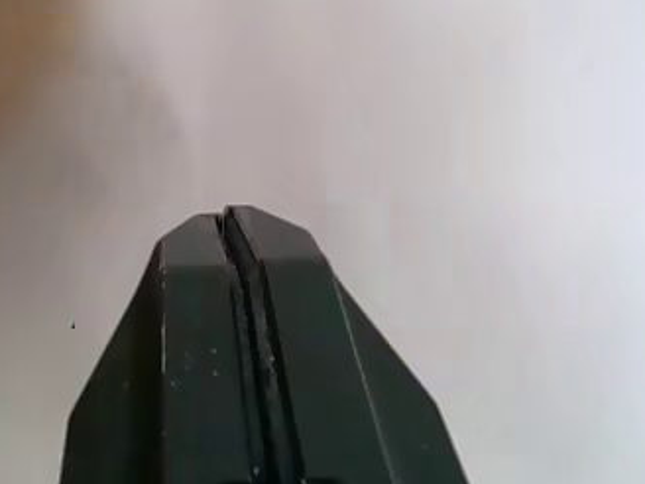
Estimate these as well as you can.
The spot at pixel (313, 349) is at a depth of 6.6 centimetres.
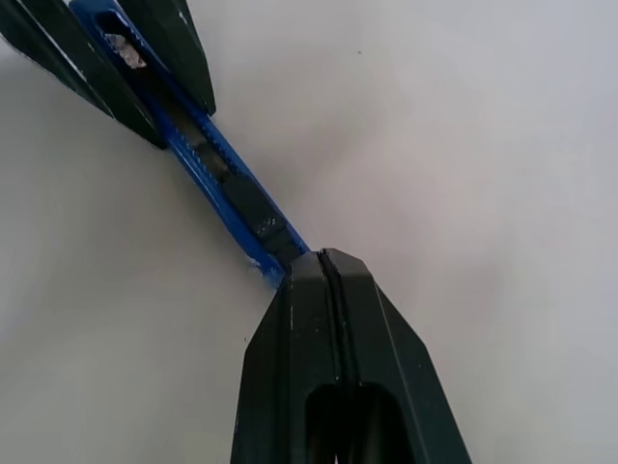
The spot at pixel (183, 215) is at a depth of 11.0 centimetres.
